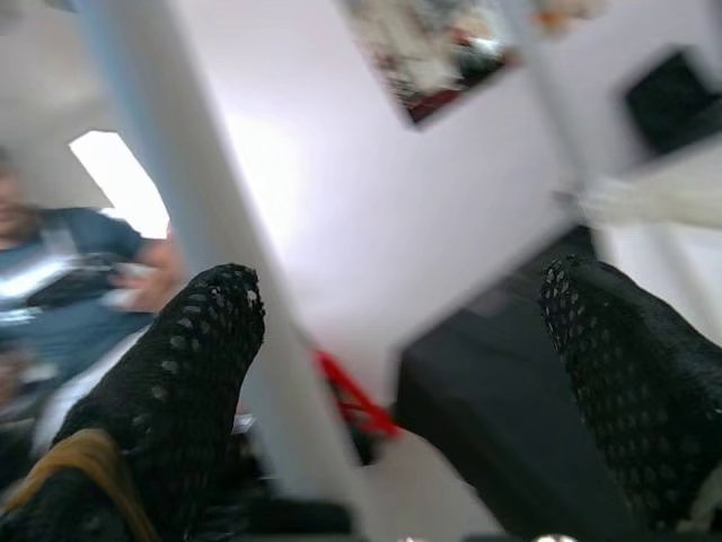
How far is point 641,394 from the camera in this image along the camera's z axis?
0.07m

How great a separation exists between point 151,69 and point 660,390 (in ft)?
0.64

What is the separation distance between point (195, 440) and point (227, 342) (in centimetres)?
1.9

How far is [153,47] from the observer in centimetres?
18.1

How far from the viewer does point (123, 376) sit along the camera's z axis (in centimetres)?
6.3

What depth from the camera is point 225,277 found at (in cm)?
9.0

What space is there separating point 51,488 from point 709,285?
44.7cm

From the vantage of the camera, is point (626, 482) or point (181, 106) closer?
point (626, 482)

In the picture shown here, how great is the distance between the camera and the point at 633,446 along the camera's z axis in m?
0.07

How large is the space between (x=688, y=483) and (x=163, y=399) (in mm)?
71

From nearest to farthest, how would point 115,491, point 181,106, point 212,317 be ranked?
point 115,491 → point 212,317 → point 181,106

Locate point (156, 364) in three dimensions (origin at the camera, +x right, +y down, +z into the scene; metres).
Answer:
(-0.030, 0.015, 0.065)

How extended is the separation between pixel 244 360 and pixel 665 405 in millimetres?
70

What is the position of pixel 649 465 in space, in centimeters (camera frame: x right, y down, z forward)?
(4.1, 2.9, 6.4)

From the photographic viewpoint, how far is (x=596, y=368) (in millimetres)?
76

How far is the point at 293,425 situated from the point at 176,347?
124 mm

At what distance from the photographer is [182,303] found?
0.08 meters

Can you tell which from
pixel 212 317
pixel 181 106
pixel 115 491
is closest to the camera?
pixel 115 491

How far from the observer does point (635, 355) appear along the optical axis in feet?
0.22

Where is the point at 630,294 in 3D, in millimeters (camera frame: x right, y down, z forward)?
(46, 5, 77)

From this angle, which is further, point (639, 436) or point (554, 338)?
point (554, 338)

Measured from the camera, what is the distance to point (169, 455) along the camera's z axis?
0.202 feet
